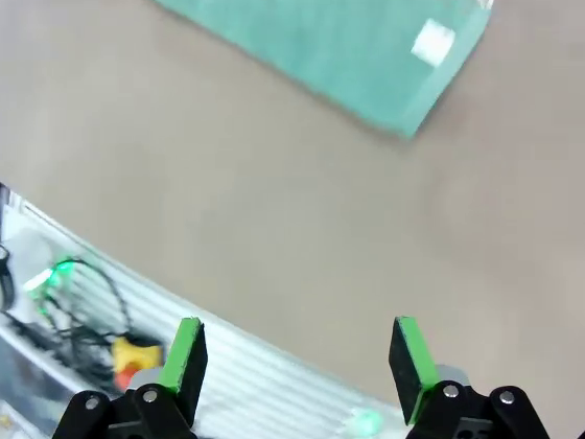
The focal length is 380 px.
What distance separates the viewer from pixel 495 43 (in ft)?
1.018

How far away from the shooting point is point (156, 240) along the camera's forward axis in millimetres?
440

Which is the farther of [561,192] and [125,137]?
[125,137]

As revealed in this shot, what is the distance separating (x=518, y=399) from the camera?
0.085 meters

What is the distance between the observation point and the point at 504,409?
3.25 inches

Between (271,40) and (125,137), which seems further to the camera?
(125,137)

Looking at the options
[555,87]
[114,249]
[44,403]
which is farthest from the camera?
[44,403]

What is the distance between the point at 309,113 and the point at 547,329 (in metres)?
0.364

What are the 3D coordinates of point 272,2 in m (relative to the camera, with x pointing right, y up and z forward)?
(-0.020, 0.222, 0.345)

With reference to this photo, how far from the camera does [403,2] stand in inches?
12.58

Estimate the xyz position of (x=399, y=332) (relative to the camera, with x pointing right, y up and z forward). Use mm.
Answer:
(38, -39, 125)

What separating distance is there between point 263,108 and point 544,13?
1.050 feet

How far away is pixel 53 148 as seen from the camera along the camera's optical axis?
445mm

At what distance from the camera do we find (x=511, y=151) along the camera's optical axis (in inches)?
13.05

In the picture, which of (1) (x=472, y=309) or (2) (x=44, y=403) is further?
(2) (x=44, y=403)

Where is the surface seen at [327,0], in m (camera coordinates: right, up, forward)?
(0.035, 0.218, 0.334)

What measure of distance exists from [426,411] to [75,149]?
0.495 metres

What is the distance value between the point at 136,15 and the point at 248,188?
25.2 centimetres

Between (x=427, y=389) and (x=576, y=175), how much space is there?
1.163 ft

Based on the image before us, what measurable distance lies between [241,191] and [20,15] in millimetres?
462

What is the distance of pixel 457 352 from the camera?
39.1cm

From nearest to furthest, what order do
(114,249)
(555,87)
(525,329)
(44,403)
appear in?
1. (555,87)
2. (525,329)
3. (114,249)
4. (44,403)

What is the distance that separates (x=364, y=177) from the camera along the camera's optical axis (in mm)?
371
